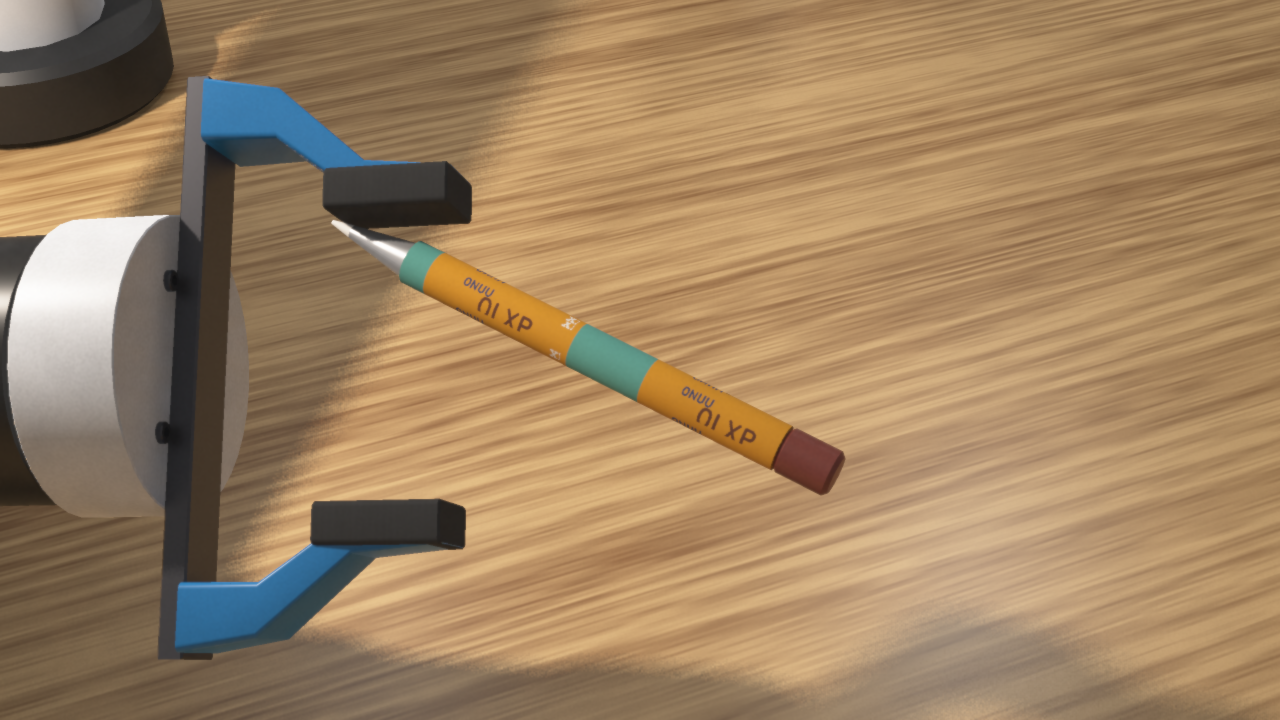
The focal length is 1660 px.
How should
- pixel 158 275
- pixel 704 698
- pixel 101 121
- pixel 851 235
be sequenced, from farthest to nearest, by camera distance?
1. pixel 101 121
2. pixel 851 235
3. pixel 704 698
4. pixel 158 275

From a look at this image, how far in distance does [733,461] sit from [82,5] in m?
0.372

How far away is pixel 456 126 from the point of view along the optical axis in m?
0.719

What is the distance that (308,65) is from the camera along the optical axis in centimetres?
76.6

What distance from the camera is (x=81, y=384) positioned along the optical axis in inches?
13.58

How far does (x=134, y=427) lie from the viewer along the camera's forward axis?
0.351 m

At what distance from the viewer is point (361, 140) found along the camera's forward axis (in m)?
0.710

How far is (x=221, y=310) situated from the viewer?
1.252 feet

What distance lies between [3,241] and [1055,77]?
51.0 centimetres

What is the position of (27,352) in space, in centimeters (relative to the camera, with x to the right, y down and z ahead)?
(-12.8, -0.2, 34.7)

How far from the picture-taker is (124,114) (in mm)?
721

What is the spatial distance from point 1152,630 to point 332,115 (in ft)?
1.378

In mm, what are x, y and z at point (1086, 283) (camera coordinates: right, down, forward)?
(166, -28, 617)

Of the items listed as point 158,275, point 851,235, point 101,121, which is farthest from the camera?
point 101,121

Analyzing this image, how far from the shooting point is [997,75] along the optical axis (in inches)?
29.54

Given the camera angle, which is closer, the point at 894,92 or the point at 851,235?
the point at 851,235

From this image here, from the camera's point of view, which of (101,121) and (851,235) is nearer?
(851,235)

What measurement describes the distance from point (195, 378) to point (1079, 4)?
568mm

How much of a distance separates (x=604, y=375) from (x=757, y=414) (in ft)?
0.111

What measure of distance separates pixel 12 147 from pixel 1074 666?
1.610 feet

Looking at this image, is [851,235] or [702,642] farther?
[851,235]

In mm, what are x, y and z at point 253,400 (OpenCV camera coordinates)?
(-132, 14, 567)

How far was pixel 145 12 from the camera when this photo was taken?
0.732 meters
